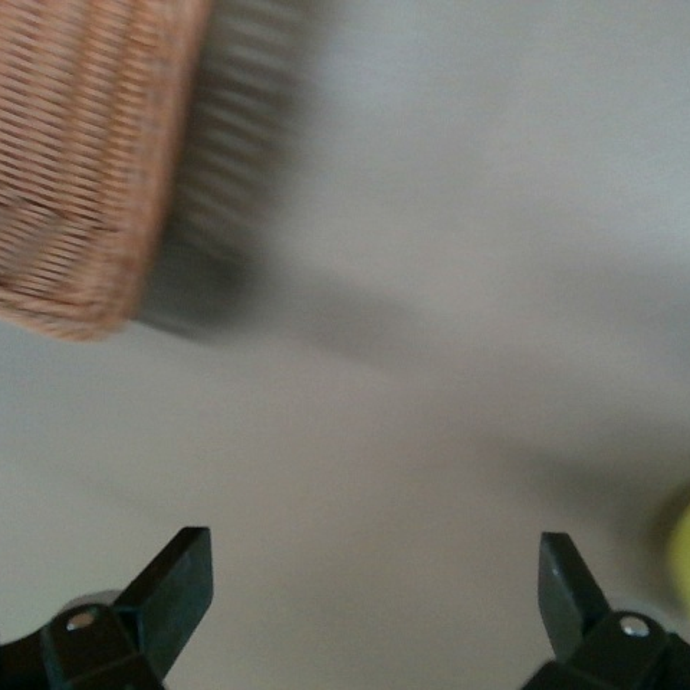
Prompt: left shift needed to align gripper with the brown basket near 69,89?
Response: yes

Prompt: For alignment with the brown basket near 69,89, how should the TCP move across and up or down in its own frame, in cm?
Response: left: 15.9 cm, then up: 18.1 cm

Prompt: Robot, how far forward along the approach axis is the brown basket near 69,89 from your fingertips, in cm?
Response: 12.4 cm

